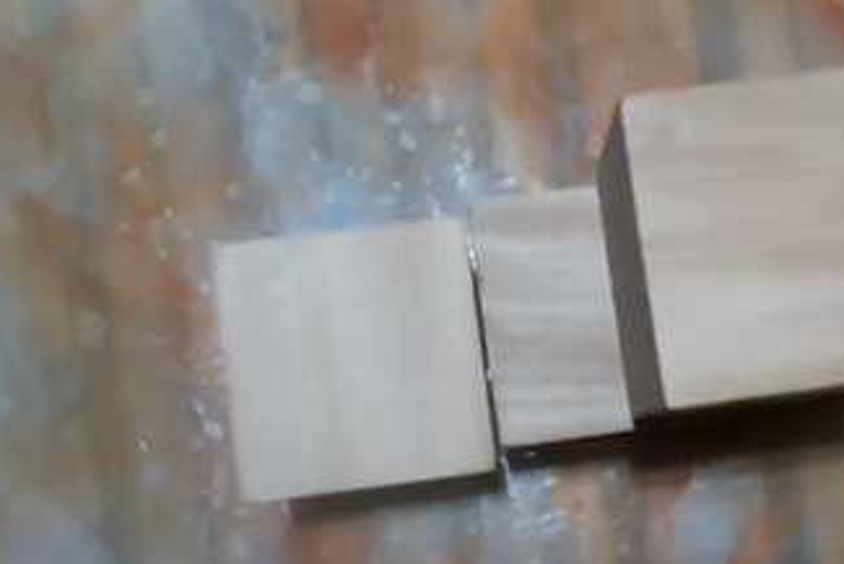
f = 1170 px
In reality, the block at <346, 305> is 5.8cm wide.
